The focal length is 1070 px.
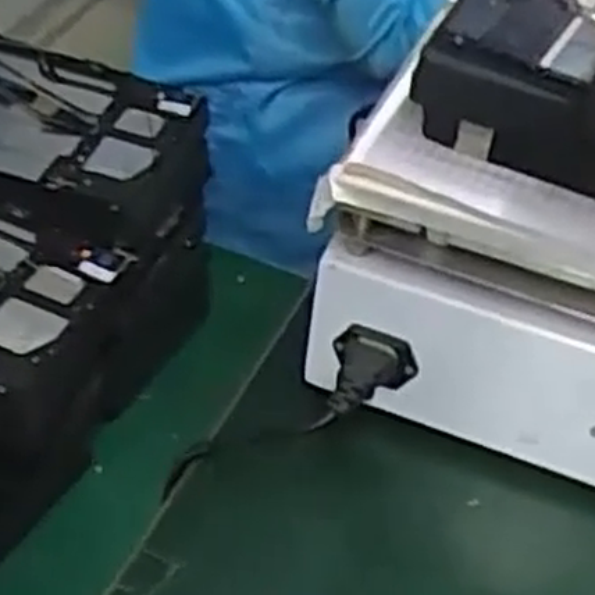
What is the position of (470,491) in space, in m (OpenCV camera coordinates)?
(0.087, 0.098, 0.538)

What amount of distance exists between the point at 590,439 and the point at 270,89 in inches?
23.61

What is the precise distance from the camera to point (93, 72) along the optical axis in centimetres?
84.2

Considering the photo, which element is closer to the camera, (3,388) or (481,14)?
(481,14)

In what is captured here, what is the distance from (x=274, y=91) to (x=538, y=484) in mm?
581

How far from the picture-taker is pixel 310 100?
1.024m

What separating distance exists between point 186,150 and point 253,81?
241 mm

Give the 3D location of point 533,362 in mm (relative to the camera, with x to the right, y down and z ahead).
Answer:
(108, 30, 496)

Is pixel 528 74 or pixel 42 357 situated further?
pixel 42 357

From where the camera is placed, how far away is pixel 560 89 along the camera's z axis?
443 millimetres

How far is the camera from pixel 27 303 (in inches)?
25.87

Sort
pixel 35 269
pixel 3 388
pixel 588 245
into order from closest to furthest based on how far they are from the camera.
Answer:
1. pixel 588 245
2. pixel 3 388
3. pixel 35 269

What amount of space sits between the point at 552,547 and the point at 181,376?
51.5 centimetres

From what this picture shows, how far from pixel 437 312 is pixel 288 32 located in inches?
21.74

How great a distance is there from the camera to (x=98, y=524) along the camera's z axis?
2.513 ft

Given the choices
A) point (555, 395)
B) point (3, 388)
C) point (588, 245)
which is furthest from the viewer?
point (3, 388)

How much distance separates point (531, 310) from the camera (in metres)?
0.482

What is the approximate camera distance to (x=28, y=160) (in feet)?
2.518

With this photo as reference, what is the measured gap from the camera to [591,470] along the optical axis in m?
0.527

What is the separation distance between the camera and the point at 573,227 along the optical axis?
1.481 ft

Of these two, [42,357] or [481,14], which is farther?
[42,357]

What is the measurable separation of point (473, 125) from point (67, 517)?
0.449m

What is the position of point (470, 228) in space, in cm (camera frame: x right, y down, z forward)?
(7.4, -2.9, 46.4)
